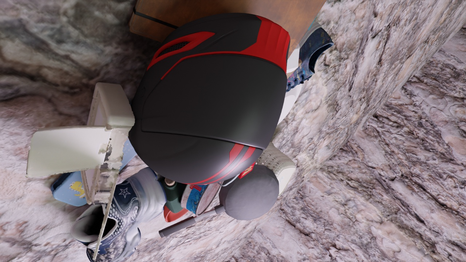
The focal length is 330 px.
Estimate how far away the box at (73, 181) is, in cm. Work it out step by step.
Endpoints: (53, 196), (136, 153)
Physical size: about 14.7 cm
Size in pixels = sqrt((136 - 53)^2 + (196 - 153)^2) = 93 px
Distance from the camera = focal length * physical size / size in pixels = 330 * 14.7 / 93 = 52.2 cm
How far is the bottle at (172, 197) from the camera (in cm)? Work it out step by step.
Endpoints: (172, 180), (172, 212)
Physical size: about 7.3 cm
Size in pixels = 212 - 180 = 32 px
Distance from the camera = focal length * physical size / size in pixels = 330 * 7.3 / 32 = 75.3 cm
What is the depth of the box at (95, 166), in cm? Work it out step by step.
Endpoints: (133, 115), (93, 259)
Physical size: about 17.9 cm
Size in pixels = sqrt((133 - 93)^2 + (259 - 115)^2) = 149 px
Distance from the camera = focal length * physical size / size in pixels = 330 * 17.9 / 149 = 39.6 cm
